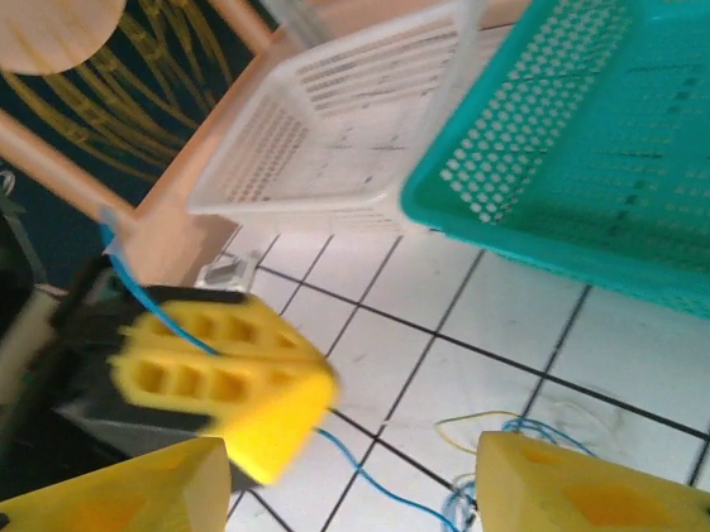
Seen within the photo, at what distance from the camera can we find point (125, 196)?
2.288 ft

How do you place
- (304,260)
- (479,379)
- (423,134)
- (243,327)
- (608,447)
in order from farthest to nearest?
(304,260), (423,134), (479,379), (608,447), (243,327)

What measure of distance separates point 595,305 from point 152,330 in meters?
0.314

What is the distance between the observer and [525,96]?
42.4 centimetres

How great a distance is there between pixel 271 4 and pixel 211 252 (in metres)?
0.394

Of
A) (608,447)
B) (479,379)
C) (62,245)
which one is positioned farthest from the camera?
(62,245)

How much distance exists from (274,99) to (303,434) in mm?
631

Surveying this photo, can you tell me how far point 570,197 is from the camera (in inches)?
16.50

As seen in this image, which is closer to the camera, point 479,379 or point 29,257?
point 29,257

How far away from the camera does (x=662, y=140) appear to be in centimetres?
40.1

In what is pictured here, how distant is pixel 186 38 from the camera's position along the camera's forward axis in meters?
0.711

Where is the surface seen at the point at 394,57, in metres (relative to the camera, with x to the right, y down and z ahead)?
(0.046, -0.246, 0.594)

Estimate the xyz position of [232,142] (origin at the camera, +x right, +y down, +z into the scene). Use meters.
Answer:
(-0.164, -0.165, 0.665)

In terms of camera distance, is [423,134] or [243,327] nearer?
[243,327]

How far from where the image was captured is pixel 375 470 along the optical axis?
0.387 metres

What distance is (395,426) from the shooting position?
0.400 metres

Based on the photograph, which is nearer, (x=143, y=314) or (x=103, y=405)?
(x=103, y=405)

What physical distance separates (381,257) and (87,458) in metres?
0.392

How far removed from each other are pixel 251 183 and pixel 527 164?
1.271ft

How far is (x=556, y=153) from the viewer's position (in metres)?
0.445

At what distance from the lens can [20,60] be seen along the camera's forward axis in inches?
23.24

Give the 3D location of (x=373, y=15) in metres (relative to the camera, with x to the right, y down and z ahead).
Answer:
(0.027, -0.362, 0.728)

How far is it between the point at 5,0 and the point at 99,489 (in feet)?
2.331
